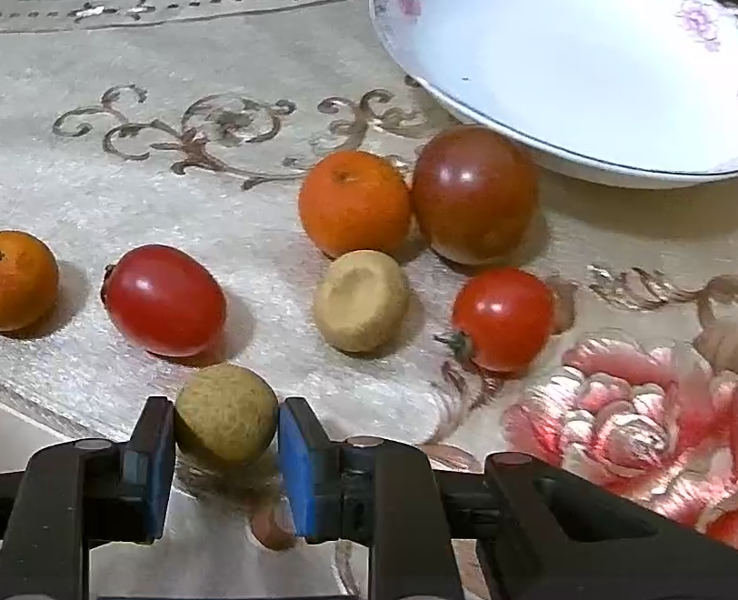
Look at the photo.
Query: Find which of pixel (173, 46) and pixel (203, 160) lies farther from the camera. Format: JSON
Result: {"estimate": "pixel (173, 46)"}
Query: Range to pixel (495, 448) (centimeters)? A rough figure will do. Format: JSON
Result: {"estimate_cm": 18}
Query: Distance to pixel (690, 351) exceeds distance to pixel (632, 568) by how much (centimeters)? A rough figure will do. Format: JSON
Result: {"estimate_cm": 14}
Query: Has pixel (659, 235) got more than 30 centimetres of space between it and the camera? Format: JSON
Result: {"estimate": false}
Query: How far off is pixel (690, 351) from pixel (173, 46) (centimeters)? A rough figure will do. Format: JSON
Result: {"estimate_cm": 24}
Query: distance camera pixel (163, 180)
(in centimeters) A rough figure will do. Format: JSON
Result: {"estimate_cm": 23}
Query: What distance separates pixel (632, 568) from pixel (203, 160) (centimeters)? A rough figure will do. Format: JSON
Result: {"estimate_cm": 21}
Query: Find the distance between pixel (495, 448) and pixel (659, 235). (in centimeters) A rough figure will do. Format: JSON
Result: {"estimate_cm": 11}
